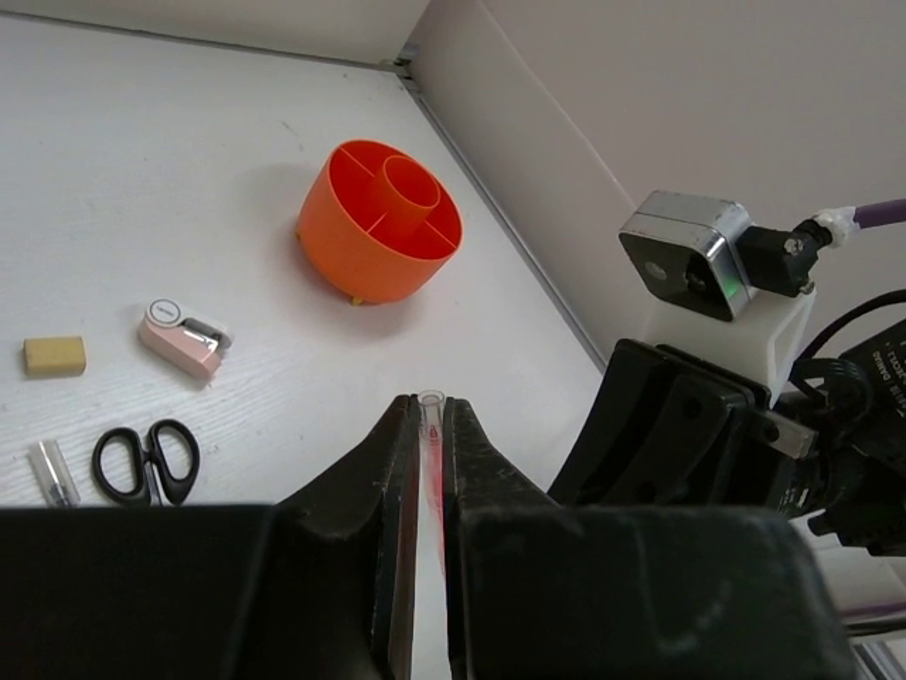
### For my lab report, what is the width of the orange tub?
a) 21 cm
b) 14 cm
b)

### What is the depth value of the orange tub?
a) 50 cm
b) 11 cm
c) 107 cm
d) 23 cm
a)

